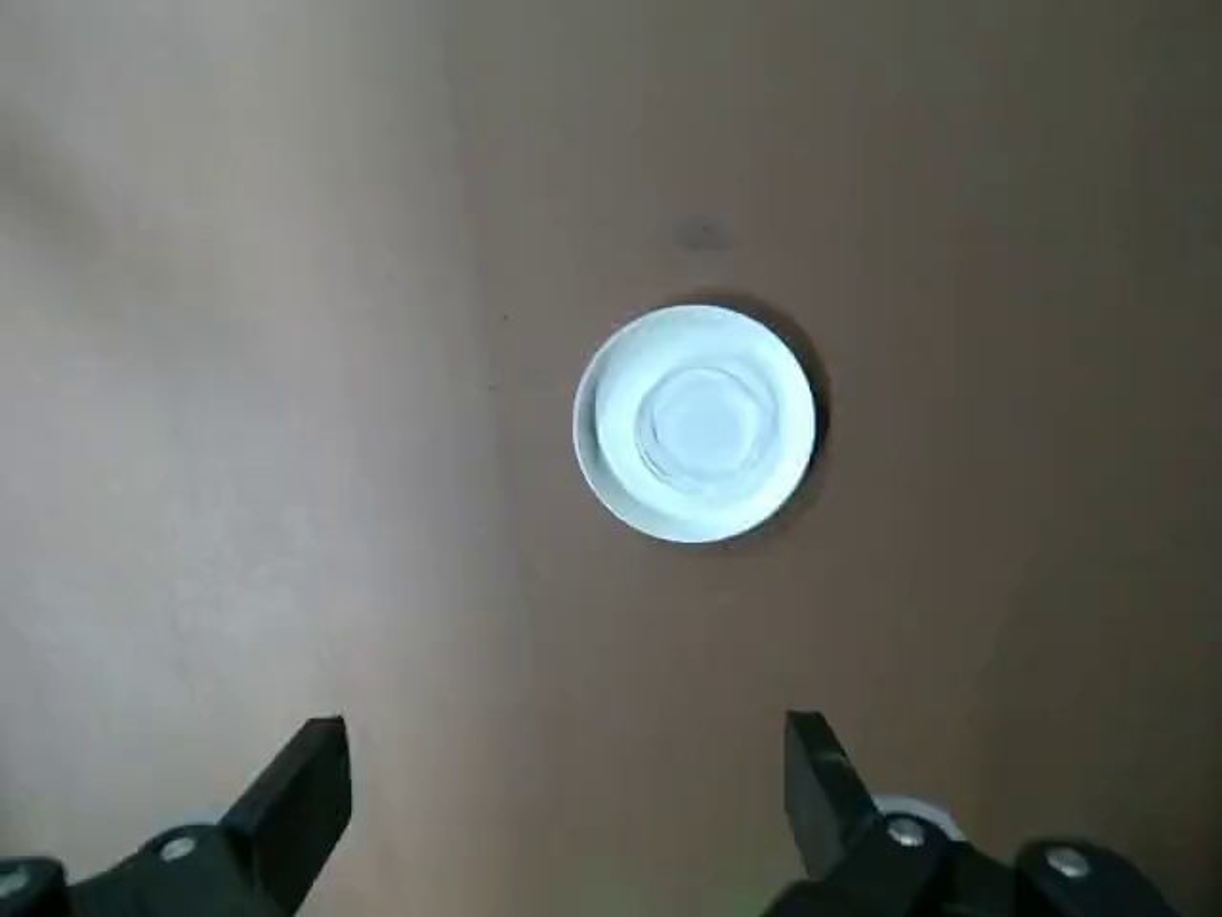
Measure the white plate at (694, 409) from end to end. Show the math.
Real size ≈ 18.5 cm
Opposite edges: (573, 424), (816, 424)
Apparent size = 816 − 573 = 243 px
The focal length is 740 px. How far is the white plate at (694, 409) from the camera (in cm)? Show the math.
Distance from the camera = focal length × real size ÷ apparent size = 740 × 18.5 ÷ 243 = 56.3 cm
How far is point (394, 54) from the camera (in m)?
0.534
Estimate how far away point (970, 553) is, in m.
0.594
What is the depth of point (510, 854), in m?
0.676
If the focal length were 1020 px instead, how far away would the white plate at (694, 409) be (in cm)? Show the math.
Distance from the camera = focal length × real size ÷ apparent size = 1020 × 18.5 ÷ 243 = 77.7 cm
